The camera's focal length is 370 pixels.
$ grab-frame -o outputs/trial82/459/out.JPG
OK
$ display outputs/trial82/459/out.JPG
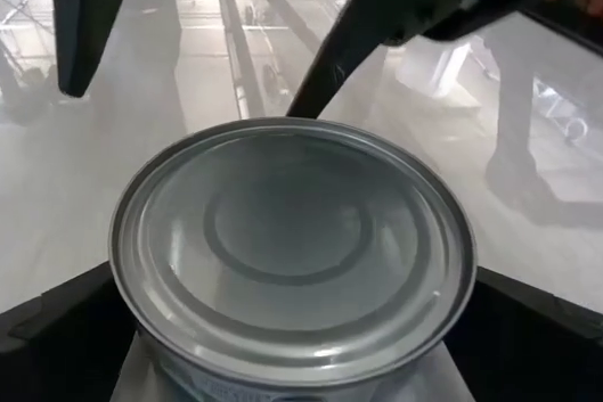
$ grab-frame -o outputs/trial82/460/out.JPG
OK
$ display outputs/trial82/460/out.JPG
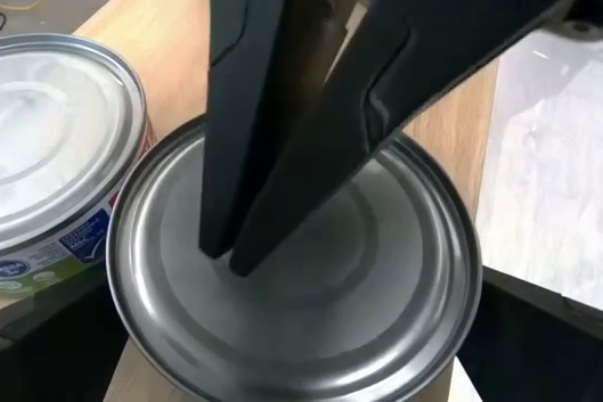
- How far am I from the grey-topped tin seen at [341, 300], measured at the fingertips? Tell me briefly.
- 36 millimeters from the fingertips.
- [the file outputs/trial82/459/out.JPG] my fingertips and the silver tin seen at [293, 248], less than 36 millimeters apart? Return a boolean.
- true
